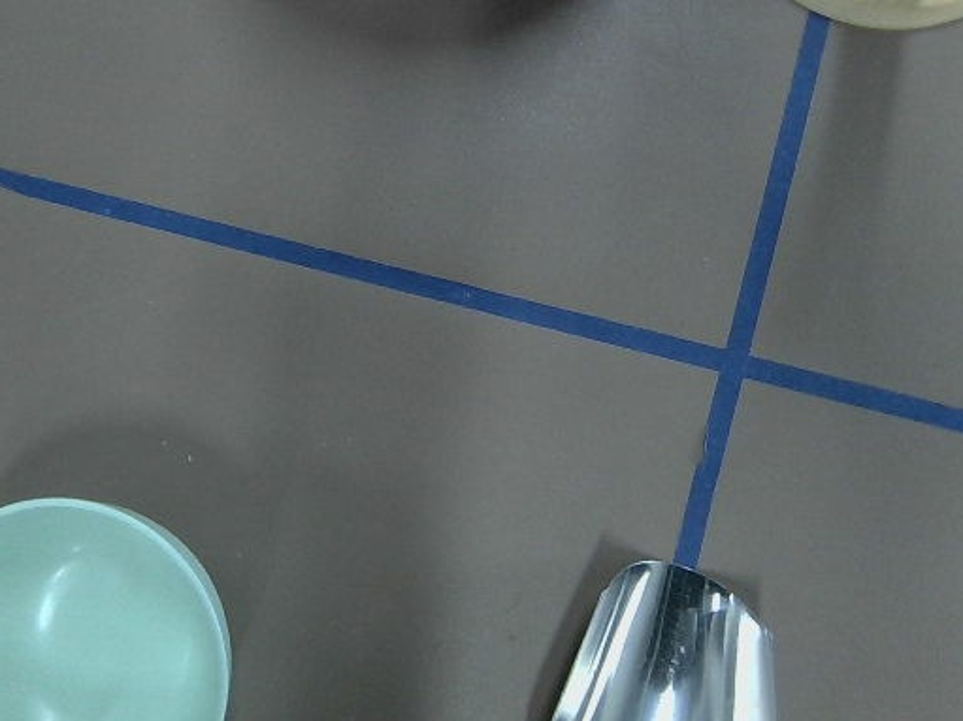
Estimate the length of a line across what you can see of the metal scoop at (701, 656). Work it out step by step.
Physical size ≈ 8.1 cm
Endpoints: (575, 656), (773, 656)
Apparent size = 773 - 575 = 198 px
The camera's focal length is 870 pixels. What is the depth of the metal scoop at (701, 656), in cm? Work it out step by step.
Depth = focal length · physical size / apparent size = 870 · 8.1 / 198 = 35.6 cm
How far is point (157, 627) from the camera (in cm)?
38.6
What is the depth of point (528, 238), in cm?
38.7
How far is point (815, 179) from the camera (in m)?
0.379
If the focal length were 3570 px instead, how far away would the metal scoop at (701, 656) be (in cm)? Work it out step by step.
Depth = focal length · physical size / apparent size = 3570 · 8.1 / 198 = 146.0 cm
